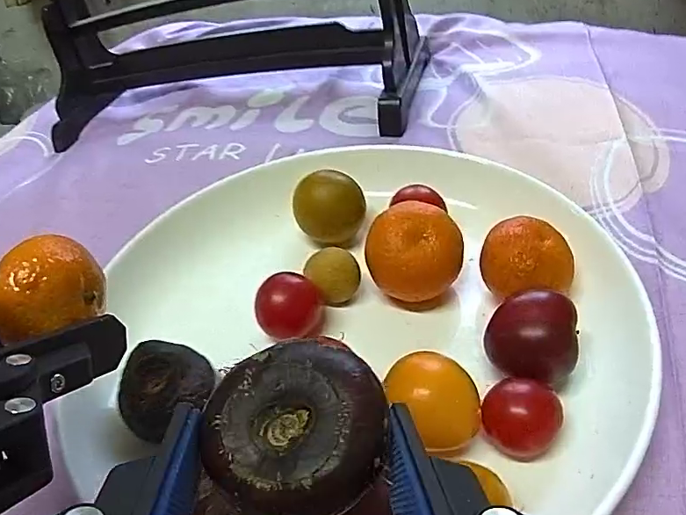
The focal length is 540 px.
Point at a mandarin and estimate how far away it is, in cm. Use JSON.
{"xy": [522, 251], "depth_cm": 21.6}
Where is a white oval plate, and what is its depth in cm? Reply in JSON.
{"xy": [185, 279], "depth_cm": 28.6}
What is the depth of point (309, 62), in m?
0.436
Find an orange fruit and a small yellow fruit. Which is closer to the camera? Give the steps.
Orange fruit: at (49, 283), depth ~ 15.3 cm
Small yellow fruit: at (332, 267), depth ~ 24.8 cm
Depths: 15.3 < 24.8
Answer: orange fruit
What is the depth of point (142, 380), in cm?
21.5
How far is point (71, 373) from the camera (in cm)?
14.0
